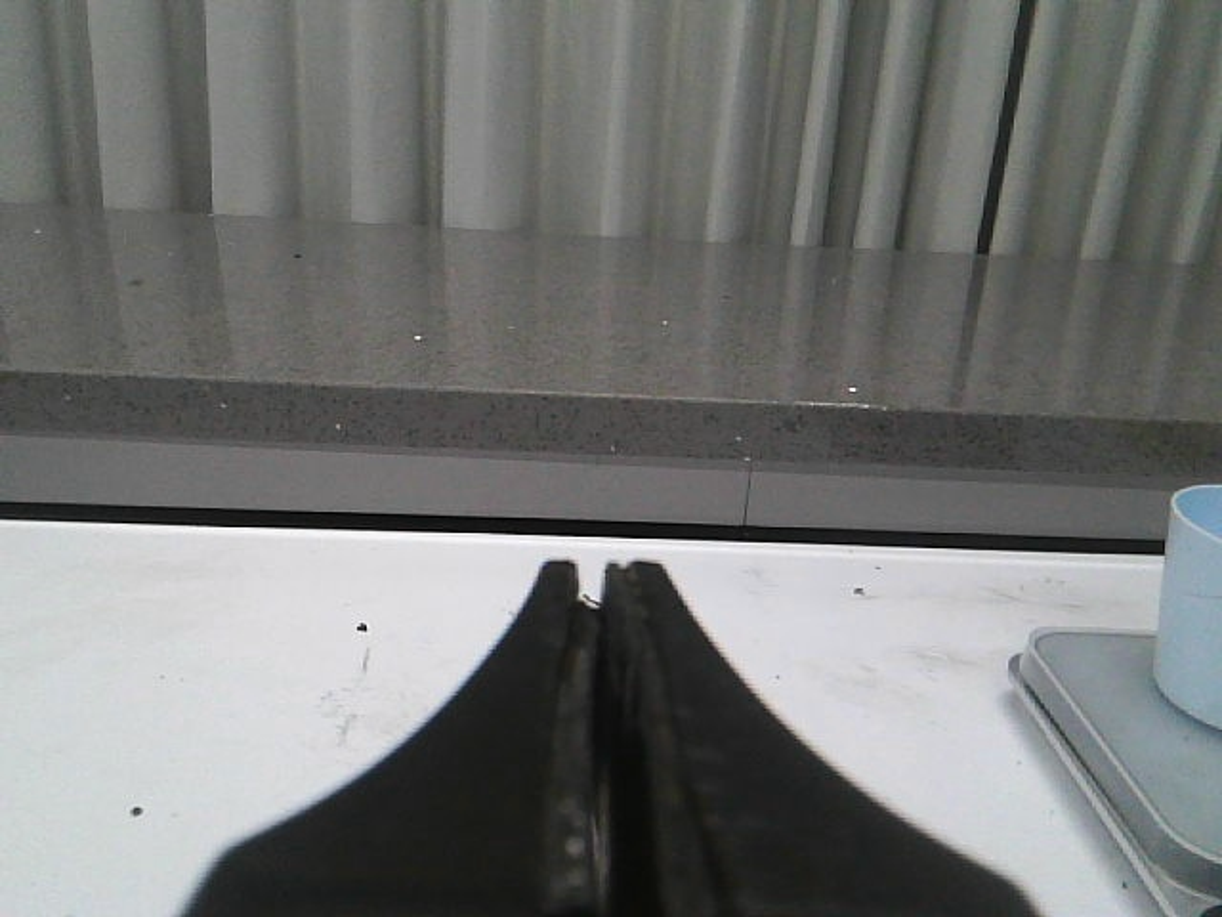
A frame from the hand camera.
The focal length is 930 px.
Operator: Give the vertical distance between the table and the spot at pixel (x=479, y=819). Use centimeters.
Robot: 22.2 centimeters
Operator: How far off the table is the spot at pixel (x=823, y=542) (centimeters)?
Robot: 0.0 centimeters
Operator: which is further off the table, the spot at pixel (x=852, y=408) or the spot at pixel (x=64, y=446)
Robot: The spot at pixel (x=852, y=408)
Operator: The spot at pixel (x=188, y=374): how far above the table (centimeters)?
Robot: 9.5 centimeters
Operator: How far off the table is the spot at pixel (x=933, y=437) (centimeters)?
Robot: 7.8 centimeters
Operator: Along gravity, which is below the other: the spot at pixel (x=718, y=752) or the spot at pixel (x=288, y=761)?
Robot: The spot at pixel (x=288, y=761)
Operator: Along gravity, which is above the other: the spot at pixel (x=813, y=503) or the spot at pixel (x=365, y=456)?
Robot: The spot at pixel (x=365, y=456)
